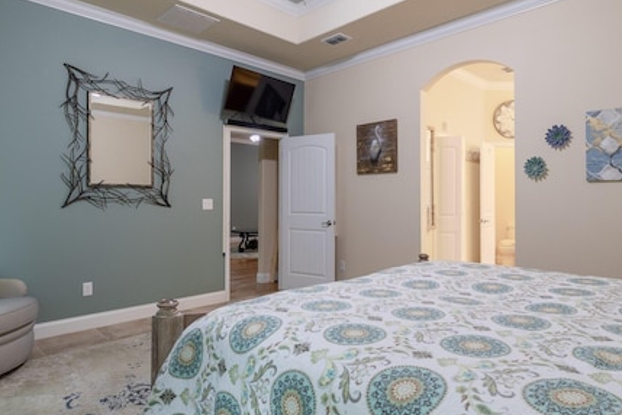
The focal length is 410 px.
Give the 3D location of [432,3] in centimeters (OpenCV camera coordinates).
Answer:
(105, -175, 337)

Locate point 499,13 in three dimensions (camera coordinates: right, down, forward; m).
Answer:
(1.67, -1.71, 3.43)

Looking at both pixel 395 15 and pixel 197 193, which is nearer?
pixel 395 15

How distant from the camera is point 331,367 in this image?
1033 mm

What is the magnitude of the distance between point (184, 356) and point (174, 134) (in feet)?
10.6

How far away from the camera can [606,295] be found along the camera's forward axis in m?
1.61

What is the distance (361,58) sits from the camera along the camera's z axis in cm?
464

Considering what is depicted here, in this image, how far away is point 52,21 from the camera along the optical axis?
3.53 metres

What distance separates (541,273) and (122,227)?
3.51 meters

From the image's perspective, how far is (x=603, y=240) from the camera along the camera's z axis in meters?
2.93

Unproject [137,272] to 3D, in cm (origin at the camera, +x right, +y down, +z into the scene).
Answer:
(-164, 61, 405)

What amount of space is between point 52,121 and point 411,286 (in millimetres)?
3314

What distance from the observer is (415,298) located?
1.61 meters

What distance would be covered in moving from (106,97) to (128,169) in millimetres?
666

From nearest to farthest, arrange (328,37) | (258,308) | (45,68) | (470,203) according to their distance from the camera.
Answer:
(258,308) < (45,68) < (328,37) < (470,203)

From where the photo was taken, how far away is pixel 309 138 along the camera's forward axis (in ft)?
16.1

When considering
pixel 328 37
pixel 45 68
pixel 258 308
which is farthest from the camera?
pixel 328 37

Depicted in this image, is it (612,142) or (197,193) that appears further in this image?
(197,193)

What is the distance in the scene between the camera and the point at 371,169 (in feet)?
15.0

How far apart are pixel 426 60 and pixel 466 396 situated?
3.81 metres

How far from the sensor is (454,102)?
546cm

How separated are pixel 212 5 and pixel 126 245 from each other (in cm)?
235

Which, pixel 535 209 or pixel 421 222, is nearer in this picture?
pixel 535 209
